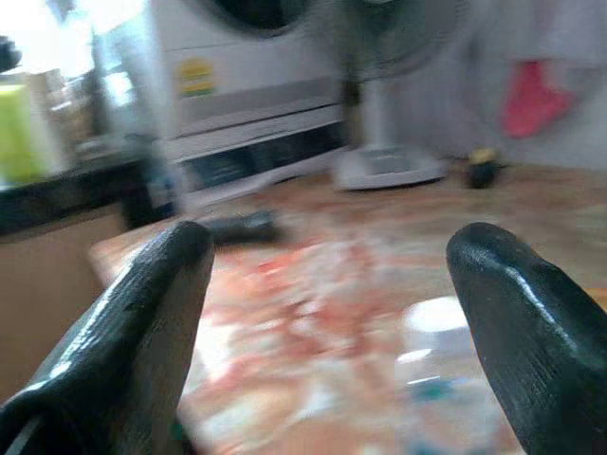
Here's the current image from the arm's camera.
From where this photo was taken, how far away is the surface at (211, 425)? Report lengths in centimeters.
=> ~31.4 centimeters.
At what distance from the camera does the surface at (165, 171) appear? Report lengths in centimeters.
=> ~103.5 centimeters.
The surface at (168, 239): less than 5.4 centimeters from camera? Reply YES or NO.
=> NO.
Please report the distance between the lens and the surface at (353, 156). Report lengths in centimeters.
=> ~93.2 centimeters.
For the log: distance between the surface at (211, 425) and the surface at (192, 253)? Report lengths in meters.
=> ~0.284 meters.
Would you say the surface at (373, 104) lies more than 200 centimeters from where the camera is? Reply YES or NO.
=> NO.
